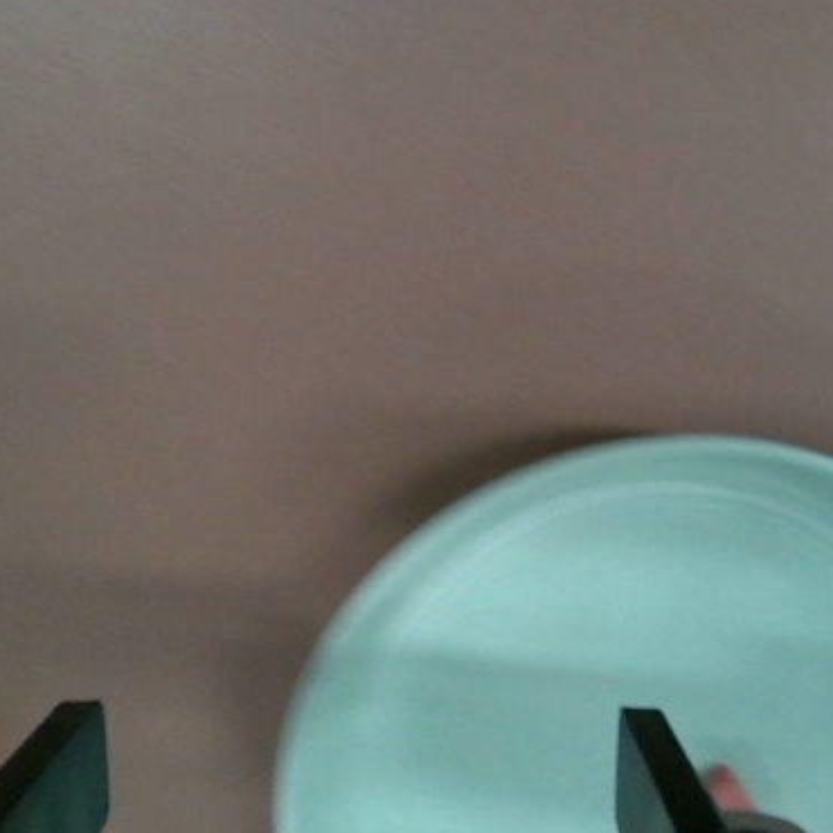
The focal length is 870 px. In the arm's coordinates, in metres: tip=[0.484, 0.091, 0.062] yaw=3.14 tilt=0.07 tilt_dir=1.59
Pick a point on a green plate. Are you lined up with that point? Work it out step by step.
Green plate: at (669, 636)
Where the gripper would land: (381, 609)
Gap right in the picture: about 0.076 m
Gap up in the picture: about -0.012 m
Picture right, in the arm's axes = (cos(yaw), sin(yaw)) = (cos(3.14), sin(3.14)) = (-1.000, 0.002)
Picture up, in the arm's axes = (-sin(yaw), cos(yaw)) = (-0.002, -1.000)
Move = gap right * picture right + gap up * picture up = 0.076 * (-1.000, 0.002) + (-0.012) * (-0.002, -1.000) = (-0.076, 0.012) m
New position = tip + move = (0.484, 0.091) + (-0.076, 0.012) = (0.408, 0.103) m
Distance to move = sqrt((-0.076)^2 + 0.012^2) = 0.077 m
Lined up (within 0.02 m)? 0.077 >= 0.02, so no
